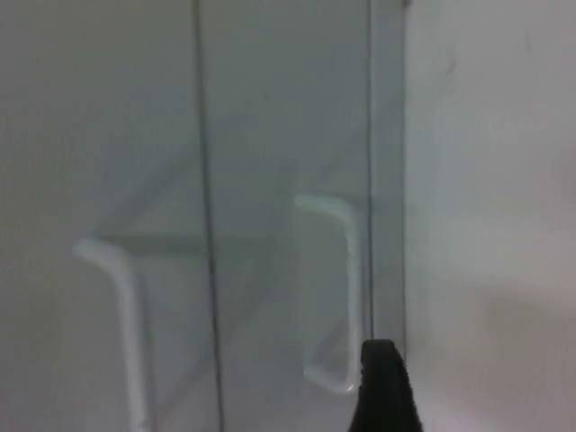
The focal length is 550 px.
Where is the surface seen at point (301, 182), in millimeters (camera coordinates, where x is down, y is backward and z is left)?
(-15, -195, -3)

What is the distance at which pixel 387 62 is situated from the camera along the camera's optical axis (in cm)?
21.4

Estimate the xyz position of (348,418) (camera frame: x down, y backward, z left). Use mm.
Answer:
(78, -226, -23)

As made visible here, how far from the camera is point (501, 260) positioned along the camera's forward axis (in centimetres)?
19.9

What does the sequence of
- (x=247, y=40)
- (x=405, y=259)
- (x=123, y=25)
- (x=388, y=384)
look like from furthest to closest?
(x=405, y=259)
(x=247, y=40)
(x=123, y=25)
(x=388, y=384)

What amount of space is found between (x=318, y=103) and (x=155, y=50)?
0.207 ft

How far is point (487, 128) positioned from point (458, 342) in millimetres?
84

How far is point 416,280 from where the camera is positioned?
230mm

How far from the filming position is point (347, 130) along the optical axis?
0.206 m

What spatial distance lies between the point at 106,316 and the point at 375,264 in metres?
0.112

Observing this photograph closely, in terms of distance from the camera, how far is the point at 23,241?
13.8 centimetres

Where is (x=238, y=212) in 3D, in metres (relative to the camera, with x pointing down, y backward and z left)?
(-0.004, -0.178, 0.017)

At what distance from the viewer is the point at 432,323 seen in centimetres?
22.7

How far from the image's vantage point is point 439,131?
8.31 inches

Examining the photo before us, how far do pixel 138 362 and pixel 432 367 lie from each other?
0.419 feet

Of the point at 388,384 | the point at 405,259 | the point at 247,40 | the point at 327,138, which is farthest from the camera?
the point at 405,259

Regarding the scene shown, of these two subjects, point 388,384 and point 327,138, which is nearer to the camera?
point 388,384

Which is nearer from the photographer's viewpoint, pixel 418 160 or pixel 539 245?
pixel 539 245

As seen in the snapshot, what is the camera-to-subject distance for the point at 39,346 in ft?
0.470

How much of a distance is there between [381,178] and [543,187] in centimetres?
6.0

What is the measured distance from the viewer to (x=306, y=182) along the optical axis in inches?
7.73

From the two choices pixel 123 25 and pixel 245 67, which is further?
pixel 245 67

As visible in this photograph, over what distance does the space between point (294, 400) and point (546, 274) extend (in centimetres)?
9.9
